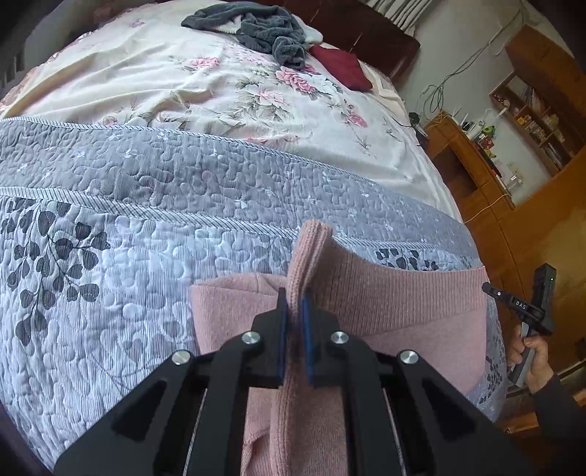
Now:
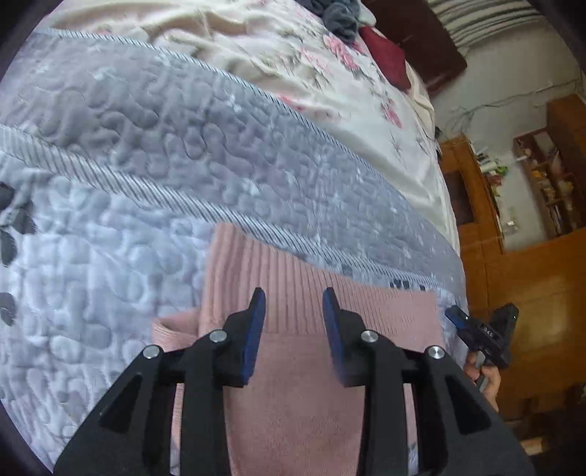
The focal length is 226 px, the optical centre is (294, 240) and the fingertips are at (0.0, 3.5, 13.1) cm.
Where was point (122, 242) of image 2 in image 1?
[167, 246]
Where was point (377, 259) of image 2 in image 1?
[358, 236]
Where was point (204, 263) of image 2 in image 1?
[220, 252]
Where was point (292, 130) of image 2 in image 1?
[262, 160]
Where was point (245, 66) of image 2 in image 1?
[218, 124]
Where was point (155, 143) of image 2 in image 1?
[174, 189]
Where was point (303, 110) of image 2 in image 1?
[267, 142]
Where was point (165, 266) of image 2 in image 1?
[195, 256]
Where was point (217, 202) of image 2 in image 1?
[221, 216]
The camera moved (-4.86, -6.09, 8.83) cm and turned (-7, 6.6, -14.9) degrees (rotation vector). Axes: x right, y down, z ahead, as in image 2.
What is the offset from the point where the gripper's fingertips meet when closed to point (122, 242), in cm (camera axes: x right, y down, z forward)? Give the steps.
Same point in image 1: (167, 246)
Lens distortion: too large to triangulate
Depth by eye: about 11.4 cm
Right of the camera: about -11.0 cm
Down from the camera: about 0.2 cm
Offset = (right, down, depth) - fingertips = (-11.0, 0.2, 11.4) - (0.0, 3.5, 13.1) = (-11.0, -3.3, -1.7) cm
Between the fingers? no
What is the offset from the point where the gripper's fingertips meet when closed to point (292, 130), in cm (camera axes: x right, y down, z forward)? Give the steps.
Same point in image 1: (262, 160)
Lens distortion: small
Without the rotation = (262, 160) rotated by (7, -6.6, 14.9) degrees = (260, 116)
Parallax in x = 260 - 292 = -32 px
Pixels from centre = 260 - 294 = -34 px
Depth = (focal length * move right - pixels from centre * move ahead) / parallax = (226 * (-4.86) - (-34) * 8.83) / (-32) = (-1098.36 - (-300.22)) / (-32) = -798.14 / (-32) = 24.9 cm
Right of the camera: about -0.2 cm
Down from the camera: about -13.2 cm
Offset = (right, down, depth) - fingertips = (-0.2, -13.2, 24.9) - (0.0, 3.5, 13.1) = (-0.2, -16.7, 11.8) cm
Between the fingers? no
